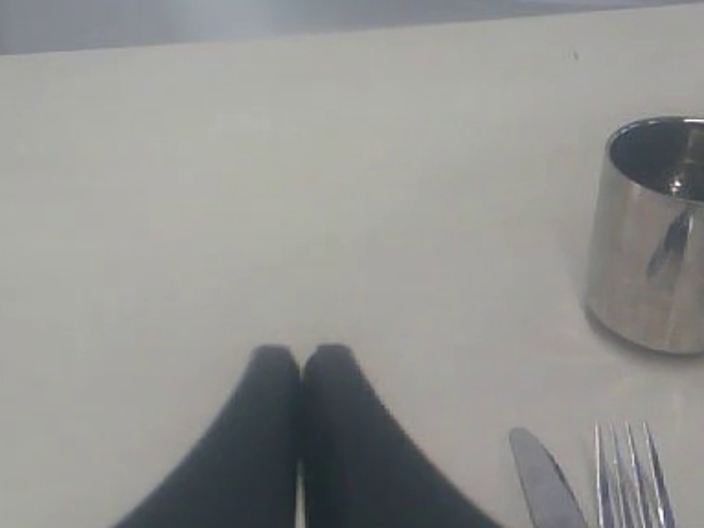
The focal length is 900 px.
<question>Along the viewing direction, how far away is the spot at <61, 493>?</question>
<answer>~13.7 in</answer>
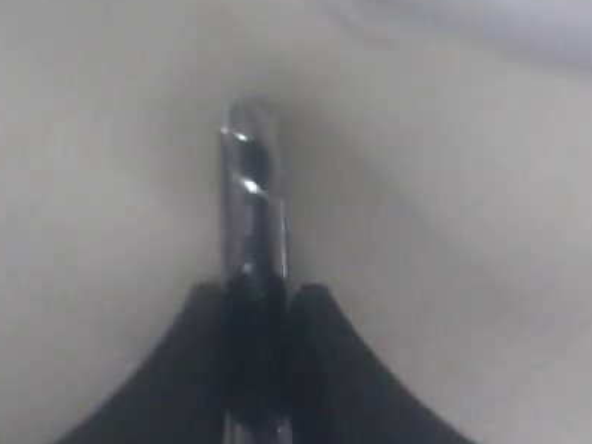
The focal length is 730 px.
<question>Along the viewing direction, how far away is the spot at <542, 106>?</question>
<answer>~5.3 in</answer>
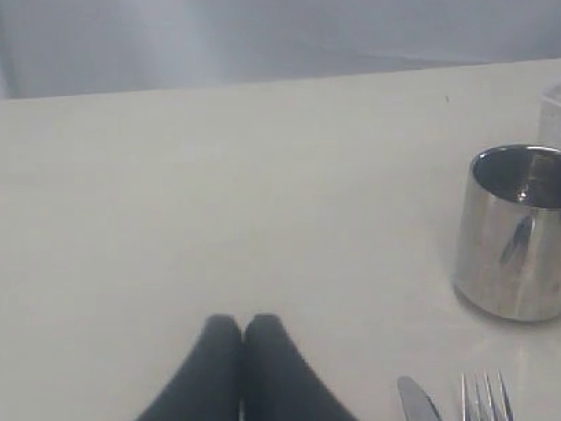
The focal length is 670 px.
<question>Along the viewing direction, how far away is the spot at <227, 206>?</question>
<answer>~19.7 in</answer>
